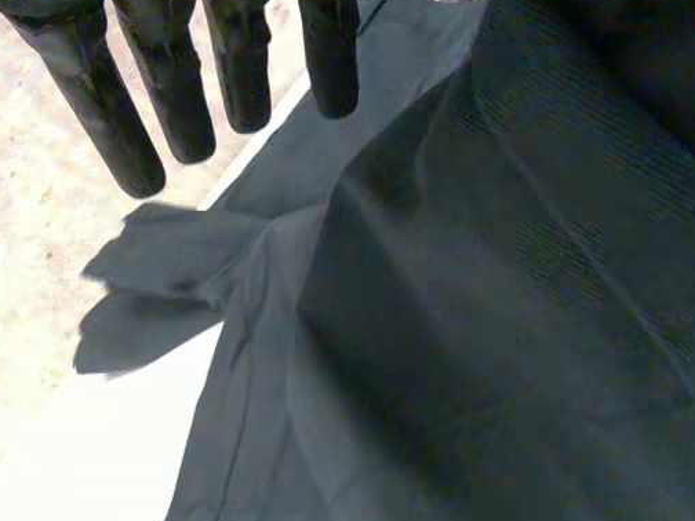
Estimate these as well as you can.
The distance from the camera to the point at (39, 197) is 61.3 centimeters.
Relative to the camera, the point at (75, 268) sits at a depth of 63.8 centimeters.
The point at (59, 280) lies at roughly 63.3 centimeters from the camera.
